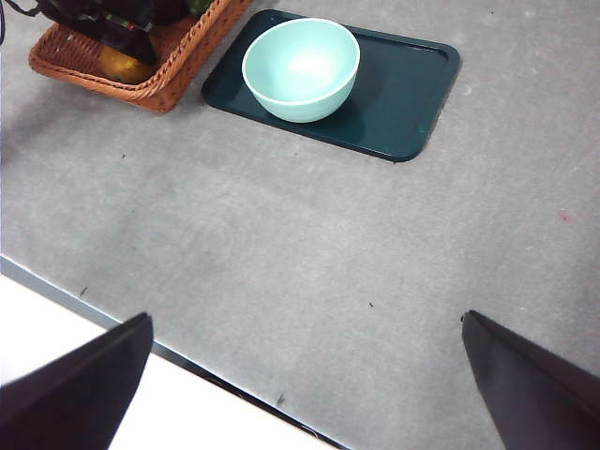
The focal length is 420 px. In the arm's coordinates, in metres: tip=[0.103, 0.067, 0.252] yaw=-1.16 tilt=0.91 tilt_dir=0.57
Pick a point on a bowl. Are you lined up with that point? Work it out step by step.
Bowl: pixel (301, 65)
Spot straight below the gripper: (367, 414)
Gap right in the picture: about -0.050 m
Gap up in the picture: about 0.358 m
Picture right, in the arm's axes = (cos(yaw), sin(yaw)) = (cos(-1.16), sin(-1.16)) = (0.399, -0.917)
Picture up, in the arm's axes = (-sin(yaw), cos(yaw)) = (0.917, 0.399)
Move = gap right * picture right + gap up * picture up = -0.050 * (0.399, -0.917) + 0.358 * (0.917, 0.399) = (0.308, 0.189) m
Target = tip + move = (0.103, 0.067) + (0.308, 0.189) = (0.411, 0.256) m
Distance to move = sqrt(0.308^2 + 0.189^2) = 0.361 m
Lined up (within 0.02 m)? 0.361 >= 0.02, so no
